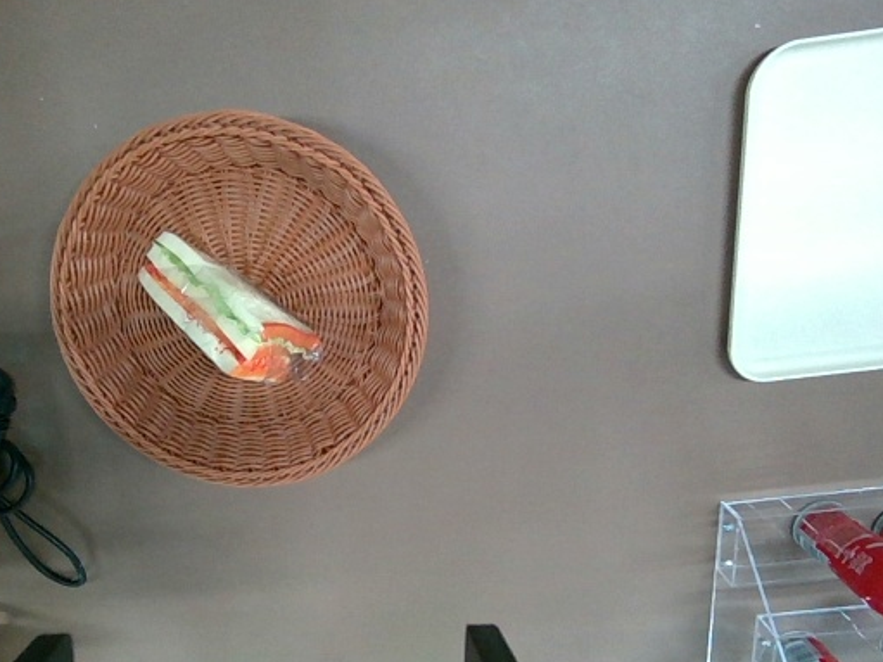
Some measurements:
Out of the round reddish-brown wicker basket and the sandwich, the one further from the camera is the round reddish-brown wicker basket.
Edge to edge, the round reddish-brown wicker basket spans 294 mm.
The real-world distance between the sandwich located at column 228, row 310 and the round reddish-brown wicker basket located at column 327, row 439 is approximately 146 mm.
